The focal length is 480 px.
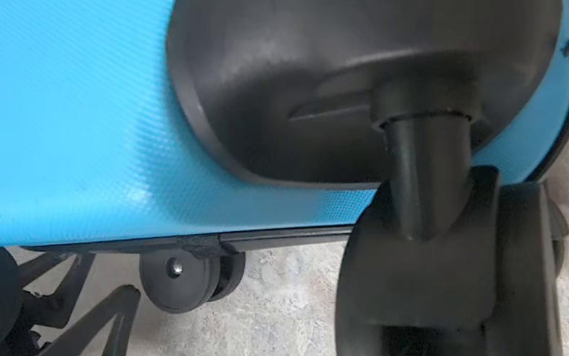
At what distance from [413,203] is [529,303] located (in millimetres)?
28

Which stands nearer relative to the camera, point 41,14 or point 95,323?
point 41,14

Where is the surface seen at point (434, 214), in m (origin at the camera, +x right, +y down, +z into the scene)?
(0.030, 0.007, 0.091)

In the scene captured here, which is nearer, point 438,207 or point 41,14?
point 438,207

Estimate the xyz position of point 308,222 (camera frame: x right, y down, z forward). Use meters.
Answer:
(0.009, 0.013, 0.153)

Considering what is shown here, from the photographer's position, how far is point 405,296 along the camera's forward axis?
0.304 feet

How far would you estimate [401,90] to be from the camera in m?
0.088

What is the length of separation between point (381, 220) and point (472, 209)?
20mm

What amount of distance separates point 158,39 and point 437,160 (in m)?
0.066

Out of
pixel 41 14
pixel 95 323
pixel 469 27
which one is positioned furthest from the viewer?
pixel 95 323

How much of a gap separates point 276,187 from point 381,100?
5.0cm

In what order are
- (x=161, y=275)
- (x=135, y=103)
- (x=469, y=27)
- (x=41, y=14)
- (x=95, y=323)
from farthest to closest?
(x=161, y=275) > (x=95, y=323) > (x=41, y=14) > (x=135, y=103) > (x=469, y=27)

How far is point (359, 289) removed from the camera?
99 millimetres

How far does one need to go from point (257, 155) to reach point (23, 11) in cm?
7.7

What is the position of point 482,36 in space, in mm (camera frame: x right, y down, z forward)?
(35, -23, 80)

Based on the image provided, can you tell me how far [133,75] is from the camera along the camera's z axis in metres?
0.117

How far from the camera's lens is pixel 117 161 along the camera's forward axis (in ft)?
0.394

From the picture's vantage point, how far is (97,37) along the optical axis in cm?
12.5

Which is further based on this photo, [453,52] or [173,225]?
[173,225]

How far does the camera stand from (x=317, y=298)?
0.330 metres

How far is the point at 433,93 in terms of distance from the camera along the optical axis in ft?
0.284

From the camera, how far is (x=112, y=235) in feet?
0.459

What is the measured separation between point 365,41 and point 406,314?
4.9 centimetres
